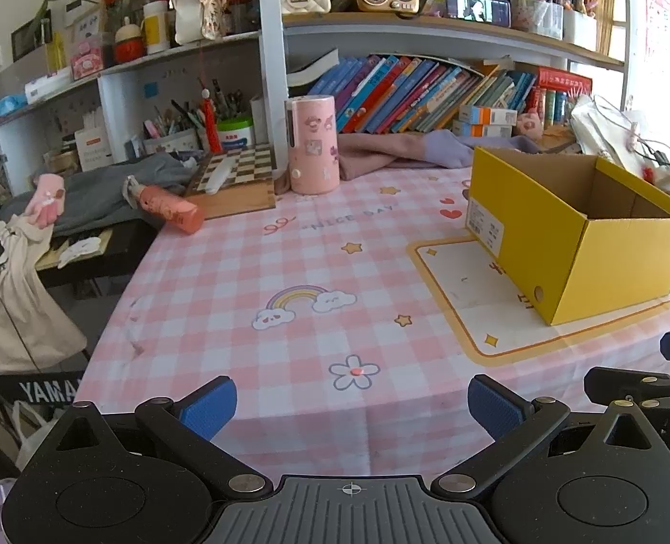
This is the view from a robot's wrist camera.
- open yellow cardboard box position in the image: (587, 244)
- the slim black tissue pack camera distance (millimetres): Not in this picture
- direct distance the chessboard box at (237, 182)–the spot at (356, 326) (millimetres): 334
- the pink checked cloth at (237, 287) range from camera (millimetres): 377
